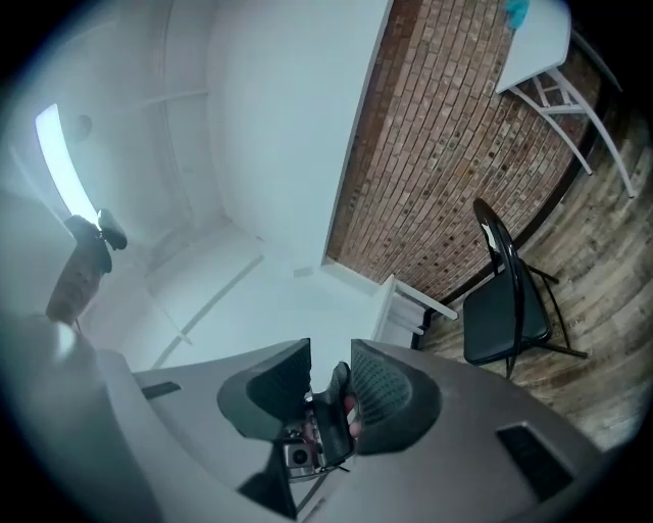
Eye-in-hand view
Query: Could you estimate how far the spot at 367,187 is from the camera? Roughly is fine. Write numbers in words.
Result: One hundred three centimetres.
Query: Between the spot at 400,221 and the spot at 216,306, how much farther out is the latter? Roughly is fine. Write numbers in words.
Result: Nineteen centimetres.
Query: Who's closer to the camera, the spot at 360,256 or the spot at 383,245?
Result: The spot at 383,245.
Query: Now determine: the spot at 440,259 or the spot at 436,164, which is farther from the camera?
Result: The spot at 440,259.
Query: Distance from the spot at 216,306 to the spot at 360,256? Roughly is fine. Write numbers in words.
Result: One hundred fifty-one centimetres.
